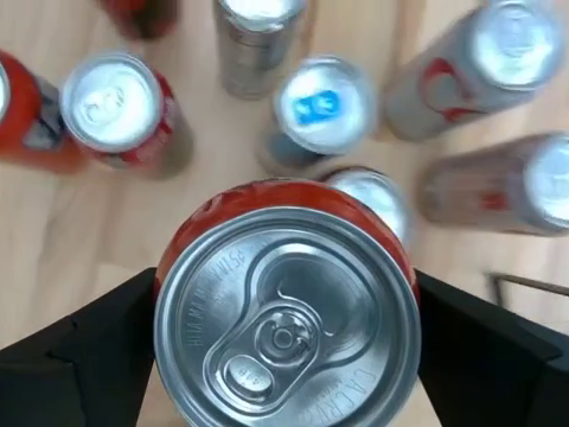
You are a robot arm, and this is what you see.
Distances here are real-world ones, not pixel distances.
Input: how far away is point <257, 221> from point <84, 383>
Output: 0.044 metres.
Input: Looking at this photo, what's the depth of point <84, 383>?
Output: 0.060 metres.
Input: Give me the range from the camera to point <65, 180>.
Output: 0.312 metres.
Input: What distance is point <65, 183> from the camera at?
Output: 0.312 metres.
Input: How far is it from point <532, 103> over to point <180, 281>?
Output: 0.393 metres.
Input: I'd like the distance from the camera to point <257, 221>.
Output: 0.082 metres.
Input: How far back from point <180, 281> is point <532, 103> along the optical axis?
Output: 0.287 metres.
